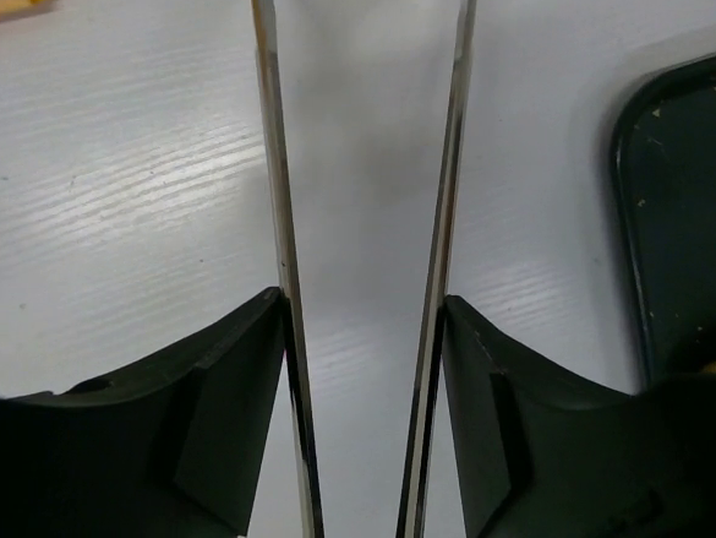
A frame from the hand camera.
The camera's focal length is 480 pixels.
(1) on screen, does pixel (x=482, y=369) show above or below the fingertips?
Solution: below
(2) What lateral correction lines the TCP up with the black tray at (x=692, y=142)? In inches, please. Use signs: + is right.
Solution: 6.4
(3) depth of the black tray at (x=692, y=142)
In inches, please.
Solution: 9.5
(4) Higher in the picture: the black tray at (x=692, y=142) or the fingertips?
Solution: the black tray at (x=692, y=142)
